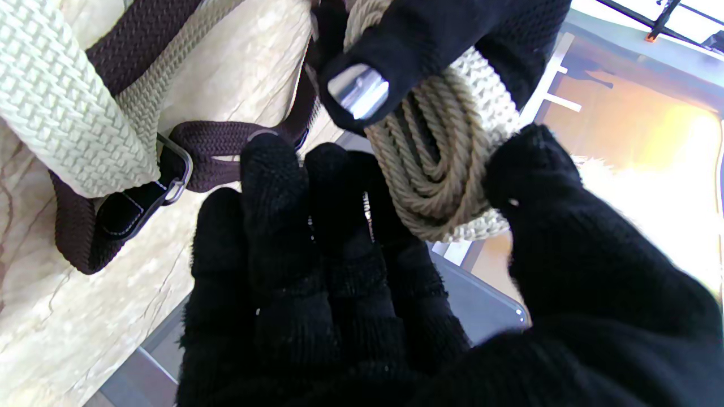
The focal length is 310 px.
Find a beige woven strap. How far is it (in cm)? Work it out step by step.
Location: (461, 99)
Edges: (386, 179), (518, 127)
Size in the image = sqrt((518 - 386)**2 + (179 - 127)**2) = 142 px
True size ~ 4.8 cm
Depth = focal length * true size / size in the image = 310 * 4.8 / 142 = 10.5 cm
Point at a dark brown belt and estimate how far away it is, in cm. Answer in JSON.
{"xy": [154, 29], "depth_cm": 15.9}
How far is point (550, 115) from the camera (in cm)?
64.2
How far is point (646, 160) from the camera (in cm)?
59.7
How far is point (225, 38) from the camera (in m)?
0.23
